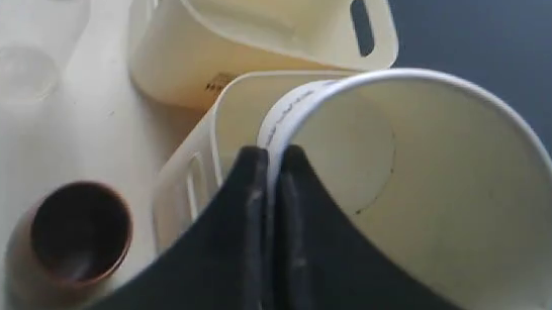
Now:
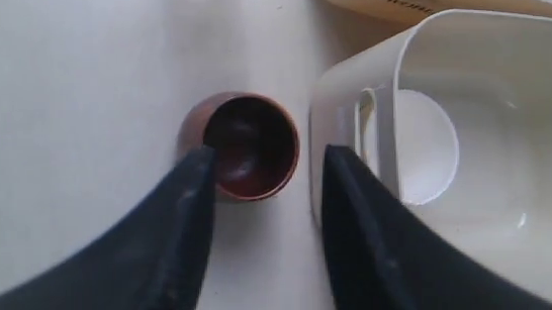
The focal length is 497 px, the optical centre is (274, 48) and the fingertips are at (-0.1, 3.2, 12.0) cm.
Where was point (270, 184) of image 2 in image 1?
[107, 267]
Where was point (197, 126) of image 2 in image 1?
[23, 234]
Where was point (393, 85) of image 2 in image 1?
[211, 140]
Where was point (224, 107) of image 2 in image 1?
[50, 203]
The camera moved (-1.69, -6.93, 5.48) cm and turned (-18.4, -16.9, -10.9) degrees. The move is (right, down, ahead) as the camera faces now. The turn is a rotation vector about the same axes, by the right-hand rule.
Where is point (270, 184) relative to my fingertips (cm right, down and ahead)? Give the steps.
Same point in image 1: (107, 267)
Lens distortion: small
With the camera's turn undone = (107, 267) rotated by (18.4, 16.9, 10.9) degrees = (247, 71)
Parallax in y = 71 - 184 = -113 px
Pixels from centre = 71 - 48 = 23 px
Depth = (focal length · move down - pixels from centre · move ahead) / parallax = (497 · (-6.93) - 23 · 5.48) / (-113) = (-3444.21 - 126.04) / (-113) = -3570.25 / (-113) = 31.6 cm
Right of the camera = (x - centre x) · depth / focal length = (270 - 274) · 31.6 / 497 = -0.3 cm
Down from the camera = (y - centre y) · depth / focal length = (184 - 48) · 31.6 / 497 = 8.6 cm
From the fingertips = (right, down, depth) - fingertips = (-0.3, 8.6, 31.6) - (-0.1, 3.2, 12.0) = (-0.2, 5.4, 19.6) cm
Between the fingers? no
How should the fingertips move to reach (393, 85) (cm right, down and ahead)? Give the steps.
Same point in image 1: (211, 140)
Lens distortion: small
With the camera's turn undone = (211, 140) rotated by (18.4, 16.9, 10.9) degrees = (358, -21)
Parallax in y = -21 - 85 = -106 px
Pixels from centre = -21 - 48 = -69 px
Depth = (focal length · move down - pixels from centre · move ahead) / parallax = (497 · (-6.93) - (-69) · 5.48) / (-106) = (-3444.21 - (-378.12)) / (-106) = -3066.09 / (-106) = 28.9 cm
Right of the camera = (x - centre x) · depth / focal length = (393 - 274) · 28.9 / 497 = 6.9 cm
Down from the camera = (y - centre y) · depth / focal length = (85 - 48) · 28.9 / 497 = 2.2 cm
From the fingertips = (right, down, depth) - fingertips = (6.9, 2.2, 28.9) - (-0.1, 3.2, 12.0) = (7.0, -1.0, 16.9) cm
Between the fingers? no
